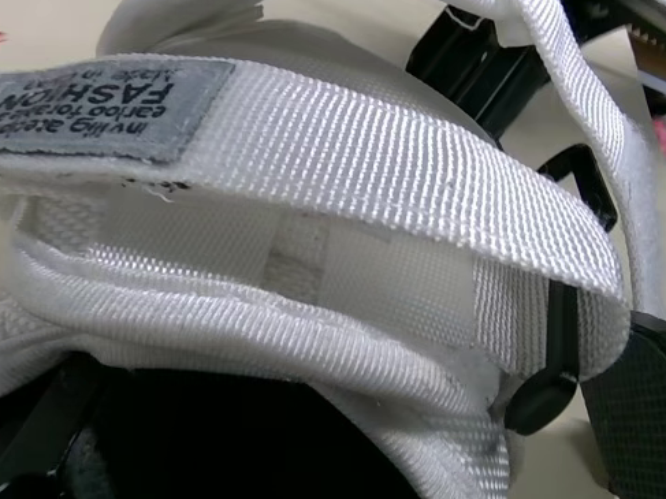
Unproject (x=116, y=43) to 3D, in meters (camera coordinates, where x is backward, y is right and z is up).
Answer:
(-0.091, -0.036, 0.034)

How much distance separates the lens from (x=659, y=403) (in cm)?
6.9

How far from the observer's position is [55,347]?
0.061m

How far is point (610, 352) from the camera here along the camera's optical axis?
61mm

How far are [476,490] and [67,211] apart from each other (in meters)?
0.056

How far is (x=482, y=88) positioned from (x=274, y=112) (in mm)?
85

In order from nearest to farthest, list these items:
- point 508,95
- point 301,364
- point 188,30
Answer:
point 301,364, point 188,30, point 508,95

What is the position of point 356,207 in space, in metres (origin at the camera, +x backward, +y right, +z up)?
(-0.052, 0.002, 0.004)

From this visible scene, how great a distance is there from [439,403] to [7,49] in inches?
7.09

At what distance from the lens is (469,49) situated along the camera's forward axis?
128mm

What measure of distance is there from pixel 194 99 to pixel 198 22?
3.3 centimetres

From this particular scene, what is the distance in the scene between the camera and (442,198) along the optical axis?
0.055 meters

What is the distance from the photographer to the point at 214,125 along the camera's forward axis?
0.056 m

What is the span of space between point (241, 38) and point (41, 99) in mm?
33

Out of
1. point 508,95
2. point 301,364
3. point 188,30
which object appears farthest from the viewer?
point 508,95

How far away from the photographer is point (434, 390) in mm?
60

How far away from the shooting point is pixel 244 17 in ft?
0.289

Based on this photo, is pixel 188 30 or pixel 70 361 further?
pixel 188 30

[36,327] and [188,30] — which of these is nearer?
[36,327]

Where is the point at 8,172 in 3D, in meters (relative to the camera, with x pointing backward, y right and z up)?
(-0.056, -0.034, 0.008)

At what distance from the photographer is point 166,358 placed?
0.192 ft

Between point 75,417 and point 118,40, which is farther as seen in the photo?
point 118,40
